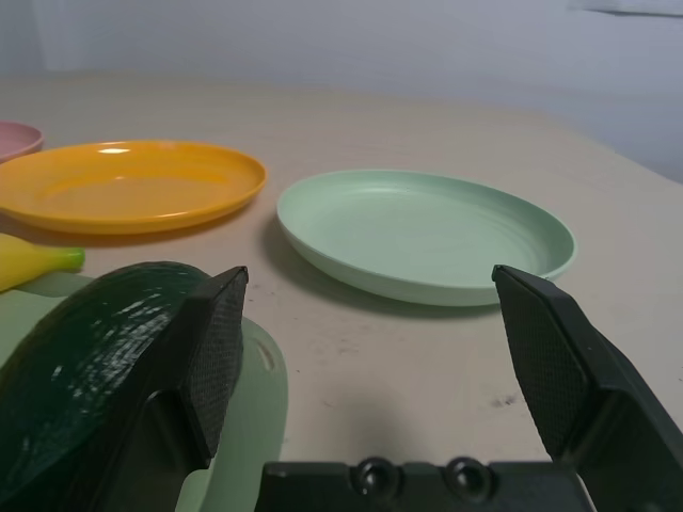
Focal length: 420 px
point (46, 348) or point (661, 36) farther away ... Point (661, 36)
foreground pick, point (180, 424) vs point (495, 361) ... Point (180, 424)
point (181, 44) compared to point (662, 320), nearer ... Point (662, 320)
point (613, 292) depth value ... 254 mm
Euclidean point (180, 424)–point (181, 44) ... 1023 mm
